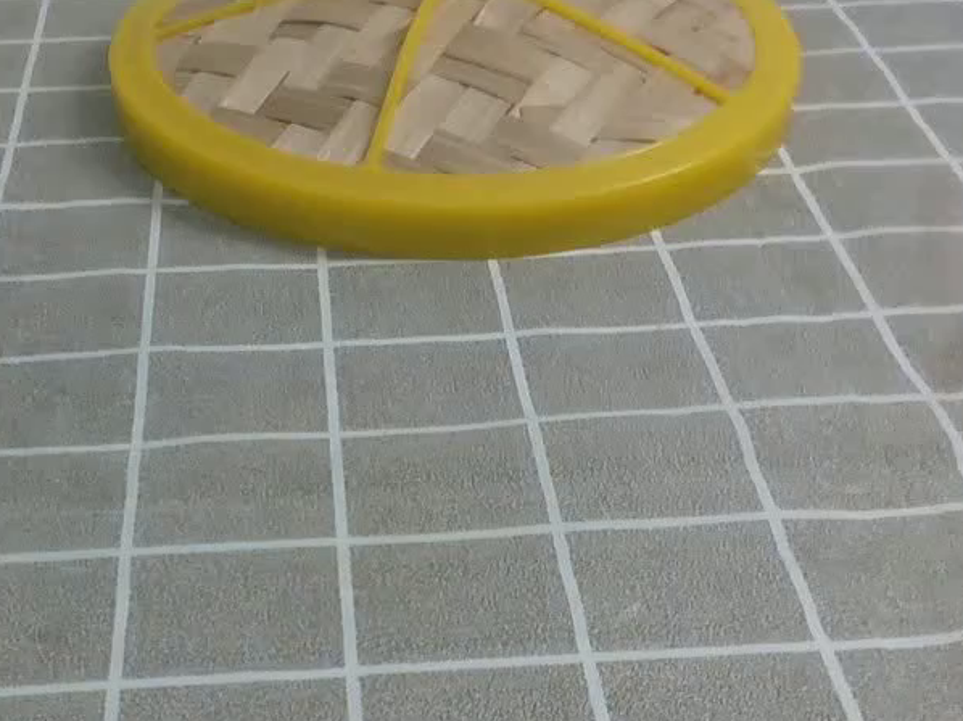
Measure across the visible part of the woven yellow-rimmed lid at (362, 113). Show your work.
Actual size ≈ 20.6 cm
Edge pixels: (119, 113), (791, 113)
Size in the image = 791 - 119 = 672 px
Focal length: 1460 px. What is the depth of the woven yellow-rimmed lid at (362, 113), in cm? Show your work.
Depth = focal length × actual size / size in the image = 1460 × 20.6 / 672 = 44.8 cm
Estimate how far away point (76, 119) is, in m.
0.490
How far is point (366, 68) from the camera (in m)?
0.449
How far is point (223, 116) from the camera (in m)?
0.445
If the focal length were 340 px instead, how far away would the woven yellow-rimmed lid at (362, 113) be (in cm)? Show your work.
Depth = focal length × actual size / size in the image = 340 × 20.6 / 672 = 10.4 cm
